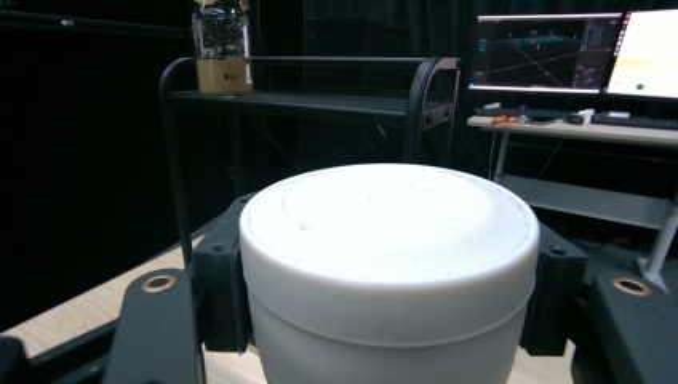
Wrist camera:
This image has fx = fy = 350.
Seen from the camera, of the white lid located at <387, 240> and the surface at <376, 176> the further one is the surface at <376, 176>.
The camera's distance to the surface at <178, 24> comes out to 127.8 cm.
The camera is separated from the surface at <554, 50> by 162.1 cm.
The camera sees the surface at <563, 328> at a depth of 7.7 cm.
Of the two, the surface at <258, 173> and the surface at <490, 223>, the one nearest the camera is the surface at <490, 223>.
Seen from the camera, the surface at <456, 231> lies at a depth of 6.6 cm.
The vector from the surface at <456, 231> to the white lid located at <387, 240> has a length of 1.4 cm.
